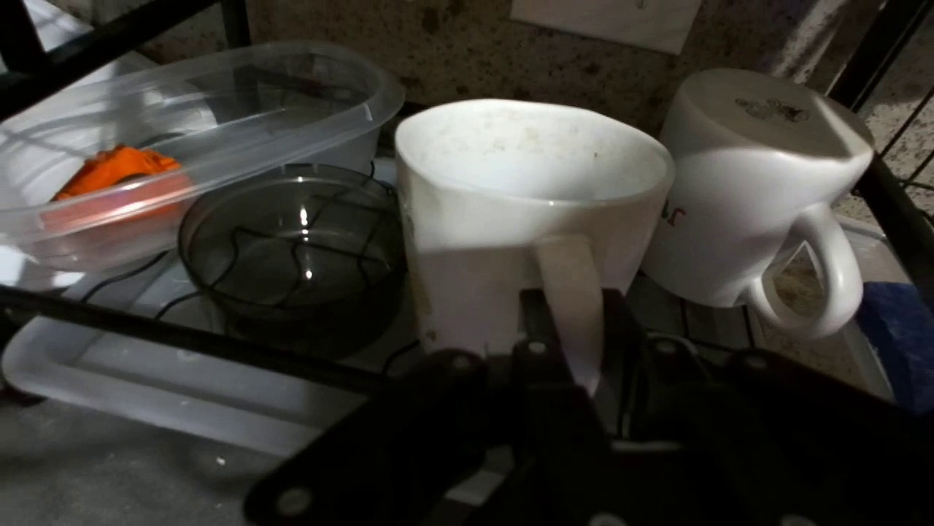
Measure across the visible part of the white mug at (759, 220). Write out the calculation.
True span ≈ 12.4 cm
Edge pixels: (748, 304), (780, 79)
Span in pixels = √((780 − 748)² + (304 − 79)²) = 227 px
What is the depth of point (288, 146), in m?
0.28
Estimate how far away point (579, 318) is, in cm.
14.8
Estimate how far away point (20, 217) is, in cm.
23.1
